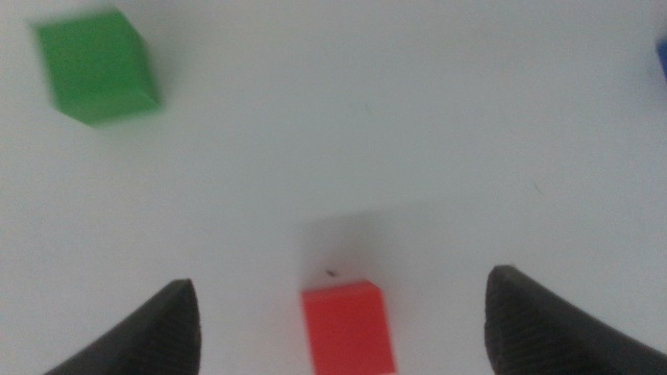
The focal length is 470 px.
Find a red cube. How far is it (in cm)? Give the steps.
Pixel: (349, 328)
Opposite edges: (308, 337), (387, 324)
Apparent size = √((387 - 308)² + (337 - 324)²) = 80 px
True size ≈ 4.4 cm
Depth = focal length × true size / apparent size = 470 × 4.4 / 80 = 25.9 cm
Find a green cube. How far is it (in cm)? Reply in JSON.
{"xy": [97, 67], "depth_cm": 27.9}
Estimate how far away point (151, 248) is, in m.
0.32
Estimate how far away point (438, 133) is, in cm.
34.4
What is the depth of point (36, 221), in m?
0.32
